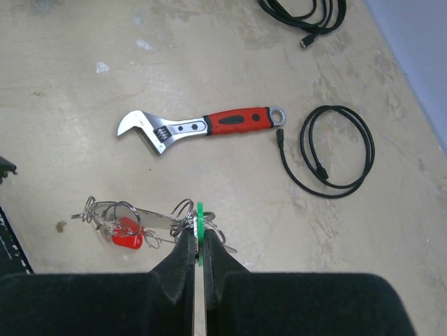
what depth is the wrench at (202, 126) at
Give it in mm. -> Estimated at 426 millimeters.
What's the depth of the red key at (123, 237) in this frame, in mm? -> Around 371 millimeters.
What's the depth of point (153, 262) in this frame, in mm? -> Looks like 379 millimeters.
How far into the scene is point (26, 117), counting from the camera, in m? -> Its depth is about 0.36 meters.
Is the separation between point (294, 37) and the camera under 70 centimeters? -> Yep
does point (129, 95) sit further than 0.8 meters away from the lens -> Nope
